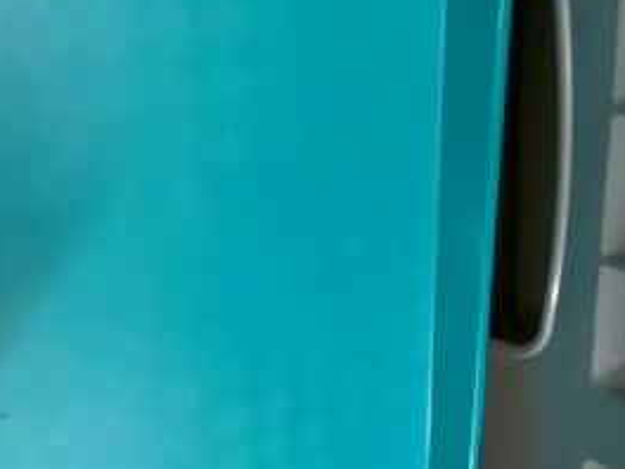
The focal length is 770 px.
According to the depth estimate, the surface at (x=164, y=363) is 247 millimeters from the camera.
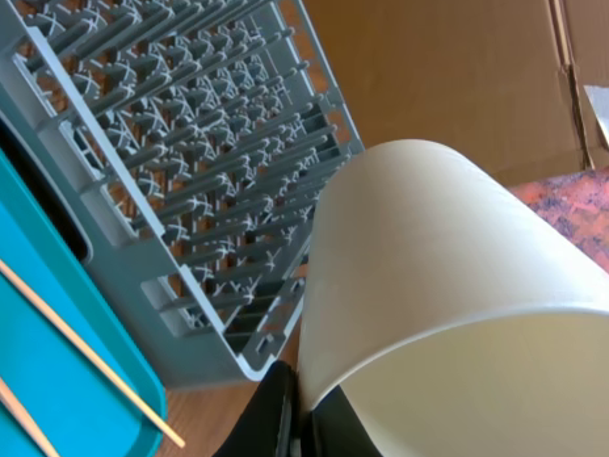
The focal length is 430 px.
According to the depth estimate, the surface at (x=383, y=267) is 84 millimeters from the camera.
